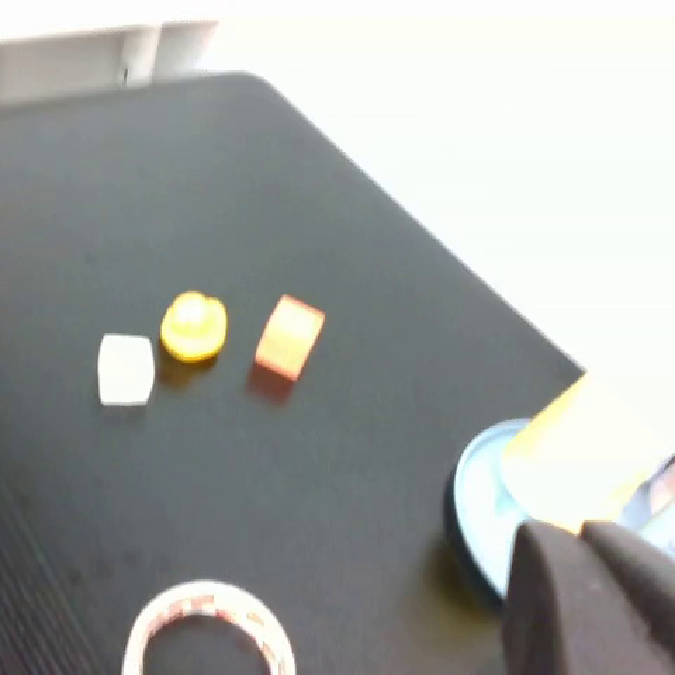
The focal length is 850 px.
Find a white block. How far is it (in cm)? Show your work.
Location: (125, 355)
Edge pixels: (97, 369), (153, 369)
Span in the image = 153 - 97 = 56 px
Actual span ≈ 3.8 cm
Depth = focal length · actual span / span in the image = 850 · 3.8 / 56 = 57.7 cm
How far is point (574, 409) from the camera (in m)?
0.482
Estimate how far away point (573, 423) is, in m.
0.484
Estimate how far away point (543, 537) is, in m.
0.106
